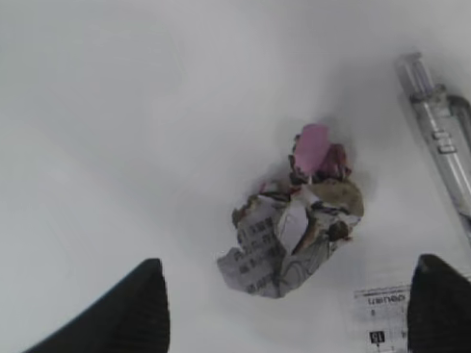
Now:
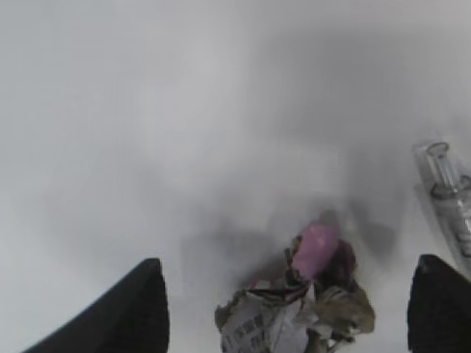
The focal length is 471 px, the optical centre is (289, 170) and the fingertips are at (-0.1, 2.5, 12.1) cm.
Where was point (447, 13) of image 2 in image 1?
out of view
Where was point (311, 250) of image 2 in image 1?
[308, 146]
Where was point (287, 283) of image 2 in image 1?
[291, 183]
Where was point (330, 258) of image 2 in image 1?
[325, 154]
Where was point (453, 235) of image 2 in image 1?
[430, 135]
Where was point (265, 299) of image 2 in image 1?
[273, 199]
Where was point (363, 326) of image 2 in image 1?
[354, 210]
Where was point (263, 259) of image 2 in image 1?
[271, 169]
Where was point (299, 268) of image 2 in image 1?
[299, 166]
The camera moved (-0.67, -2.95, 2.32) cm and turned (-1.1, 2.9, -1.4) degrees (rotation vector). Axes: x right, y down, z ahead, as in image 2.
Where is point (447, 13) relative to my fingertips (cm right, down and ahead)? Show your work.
In image 1: out of view, so can't triangulate
Depth by eye ~ 10.9 cm
Right of the camera = (x - centre x) * depth / focal length = (447 - 289) * 10.9 / 471 = 3.7 cm
Down from the camera = (y - centre y) * depth / focal length = (13 - 170) * 10.9 / 471 = -3.6 cm
From the fingertips = (right, down, depth) - fingertips = (3.7, -3.6, 10.9) - (-0.1, 2.5, 12.1) = (3.8, -6.1, -1.2) cm
Between the fingers? no
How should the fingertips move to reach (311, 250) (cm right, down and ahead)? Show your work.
In image 1: (308, 146)
Lens distortion: small
Without the rotation = (308, 146) rotated by (1.1, -2.9, 1.4) degrees = (285, 137)
Shift in y = 137 - 250 = -113 px
Pixels from centre = 137 - 170 = -33 px
Depth = (focal length * move down - pixels from centre * move ahead) / shift = (471 * (-2.95) - (-33) * 2.32) / (-113) = (-1389.45 - (-76.56)) / (-113) = -1312.89 / (-113) = 11.6 cm
Right of the camera = (x - centre x) * depth / focal length = (311 - 289) * 11.6 / 471 = 0.5 cm
Down from the camera = (y - centre y) * depth / focal length = (250 - 170) * 11.6 / 471 = 2.0 cm
From the fingertips = (right, down, depth) - fingertips = (0.5, 2.0, 11.6) - (-0.1, 2.5, 12.1) = (0.6, -0.5, -0.5) cm
Between the fingers? yes
